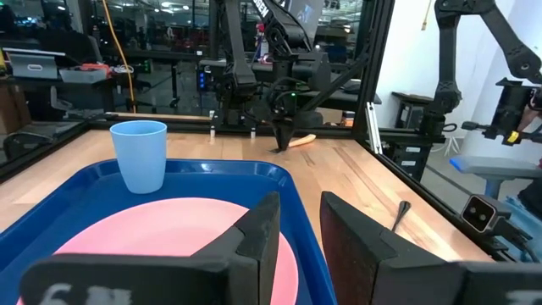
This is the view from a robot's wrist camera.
range to the cup	39.8 cm
the cup length	11.9 cm
